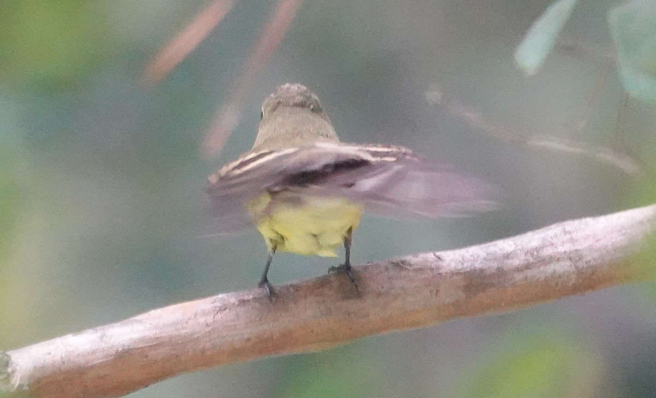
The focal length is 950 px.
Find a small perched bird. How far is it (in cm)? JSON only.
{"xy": [327, 183], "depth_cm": 26.9}
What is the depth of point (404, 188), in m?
0.251
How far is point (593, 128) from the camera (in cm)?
38.6
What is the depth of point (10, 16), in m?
0.319
